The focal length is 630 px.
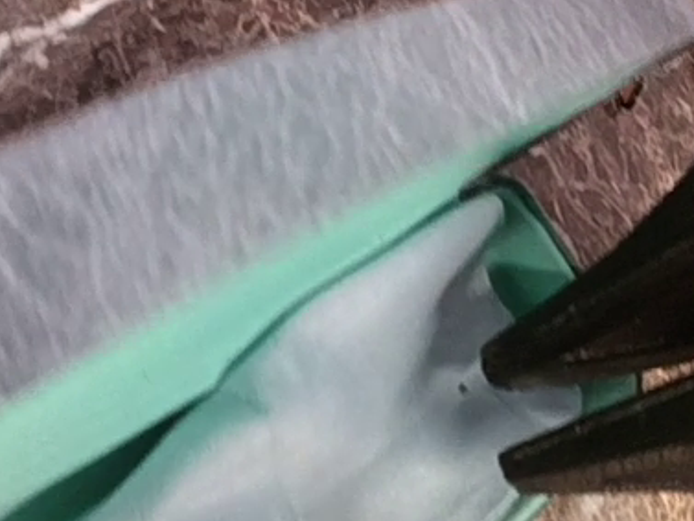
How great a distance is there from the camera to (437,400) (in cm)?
13.3

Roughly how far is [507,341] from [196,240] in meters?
0.090

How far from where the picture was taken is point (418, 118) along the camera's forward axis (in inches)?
2.11

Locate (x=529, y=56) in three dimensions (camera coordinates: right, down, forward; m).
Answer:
(0.019, -0.022, 0.063)

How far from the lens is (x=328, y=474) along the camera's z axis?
113 millimetres

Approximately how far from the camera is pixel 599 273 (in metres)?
0.109

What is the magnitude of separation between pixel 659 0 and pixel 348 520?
4.24 inches

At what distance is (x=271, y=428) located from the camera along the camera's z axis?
4.13 inches

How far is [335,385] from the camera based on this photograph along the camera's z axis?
11.4 centimetres

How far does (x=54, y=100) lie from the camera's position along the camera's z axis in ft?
0.414

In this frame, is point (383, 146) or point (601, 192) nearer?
point (383, 146)

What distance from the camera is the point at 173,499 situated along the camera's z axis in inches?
3.69

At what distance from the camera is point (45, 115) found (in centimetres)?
12.4

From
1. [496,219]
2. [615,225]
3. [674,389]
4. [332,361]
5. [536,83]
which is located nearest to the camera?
[536,83]

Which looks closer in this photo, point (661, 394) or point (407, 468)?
point (661, 394)

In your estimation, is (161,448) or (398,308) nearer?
(161,448)

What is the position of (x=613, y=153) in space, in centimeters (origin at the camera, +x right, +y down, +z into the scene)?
(8.8, -3.6, 19.6)

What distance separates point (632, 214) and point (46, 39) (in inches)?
6.96

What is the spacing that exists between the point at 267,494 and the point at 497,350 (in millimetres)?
52

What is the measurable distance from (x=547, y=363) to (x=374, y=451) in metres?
0.038

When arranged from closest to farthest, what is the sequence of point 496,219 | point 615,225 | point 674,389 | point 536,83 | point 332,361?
point 536,83 < point 674,389 < point 332,361 < point 496,219 < point 615,225

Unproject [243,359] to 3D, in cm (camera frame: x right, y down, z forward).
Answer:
(-1.8, 1.7, 10.8)

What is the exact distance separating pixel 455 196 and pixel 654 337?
5.3cm
